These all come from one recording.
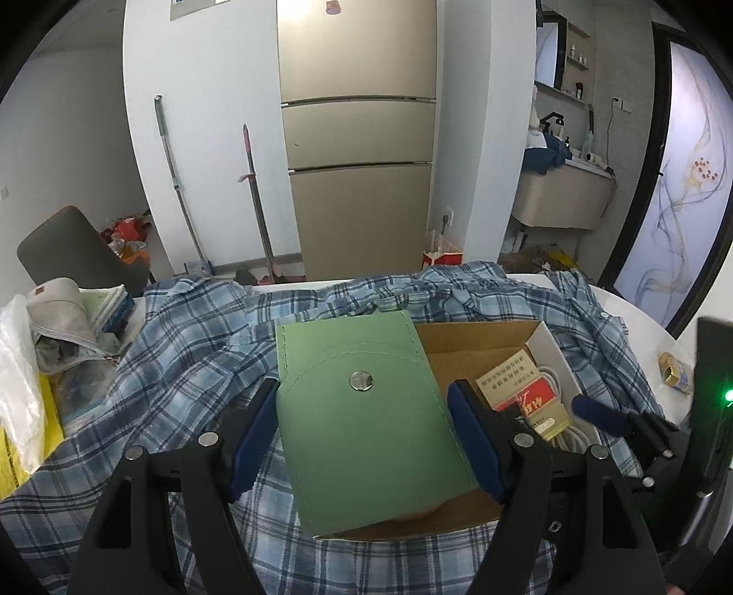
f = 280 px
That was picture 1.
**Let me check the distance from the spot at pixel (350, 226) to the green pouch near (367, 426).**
102.3 centimetres

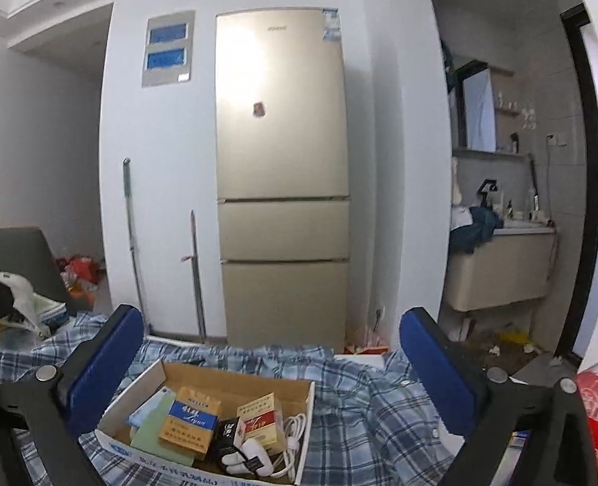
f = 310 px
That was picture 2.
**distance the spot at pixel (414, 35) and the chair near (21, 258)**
187.7 centimetres

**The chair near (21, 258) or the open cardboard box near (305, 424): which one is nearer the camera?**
The open cardboard box

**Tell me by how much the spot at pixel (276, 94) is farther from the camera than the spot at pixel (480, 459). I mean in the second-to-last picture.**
92.7 centimetres

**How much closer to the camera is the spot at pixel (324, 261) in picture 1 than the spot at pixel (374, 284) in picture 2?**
57.3 centimetres

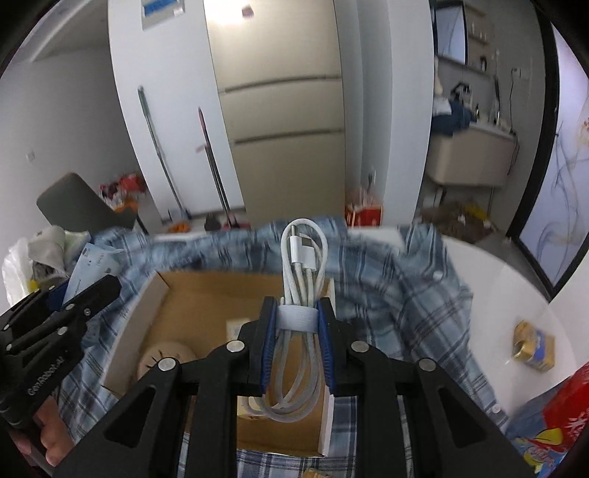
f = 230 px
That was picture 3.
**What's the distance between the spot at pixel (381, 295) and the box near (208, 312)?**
21.1 centimetres

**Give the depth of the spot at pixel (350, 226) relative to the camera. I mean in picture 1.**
105.9 centimetres

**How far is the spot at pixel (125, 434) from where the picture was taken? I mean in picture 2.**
28.9 centimetres

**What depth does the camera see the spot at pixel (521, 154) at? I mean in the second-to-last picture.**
160.5 centimetres

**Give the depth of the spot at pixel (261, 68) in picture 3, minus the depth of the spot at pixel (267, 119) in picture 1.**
-39.3 centimetres

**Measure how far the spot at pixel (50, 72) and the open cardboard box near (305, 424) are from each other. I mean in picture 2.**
362.2 centimetres

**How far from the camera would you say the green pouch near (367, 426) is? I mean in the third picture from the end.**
10.4 centimetres

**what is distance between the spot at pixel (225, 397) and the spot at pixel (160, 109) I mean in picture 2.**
167.9 centimetres

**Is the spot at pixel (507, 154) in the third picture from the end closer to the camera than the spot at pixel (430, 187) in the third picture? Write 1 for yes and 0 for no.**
1

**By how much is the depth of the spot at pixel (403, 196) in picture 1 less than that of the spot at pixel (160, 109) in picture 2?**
54.0 centimetres

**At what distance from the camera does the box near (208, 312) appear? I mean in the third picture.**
26.4 centimetres

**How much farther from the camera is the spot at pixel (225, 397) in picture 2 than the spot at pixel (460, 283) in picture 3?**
18.5 centimetres

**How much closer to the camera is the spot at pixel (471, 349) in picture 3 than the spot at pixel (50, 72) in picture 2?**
181.2 centimetres

